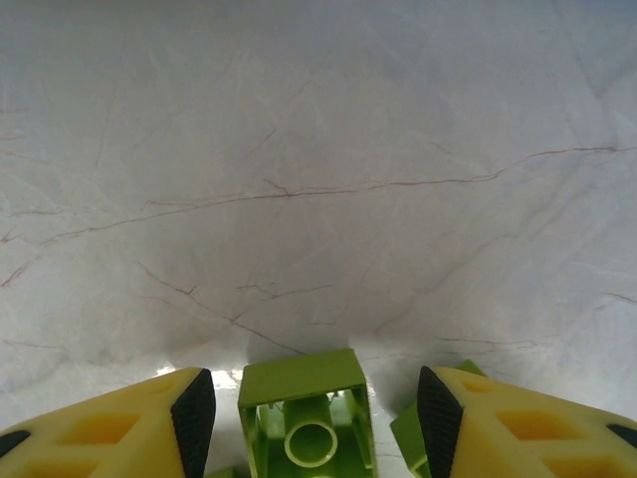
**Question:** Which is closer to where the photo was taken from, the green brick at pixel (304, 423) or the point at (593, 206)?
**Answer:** the green brick at pixel (304, 423)

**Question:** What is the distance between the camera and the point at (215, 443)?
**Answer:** 11.8 centimeters

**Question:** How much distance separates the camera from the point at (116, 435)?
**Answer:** 7.0 centimeters

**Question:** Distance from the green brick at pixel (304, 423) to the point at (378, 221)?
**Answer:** 5.7 centimeters

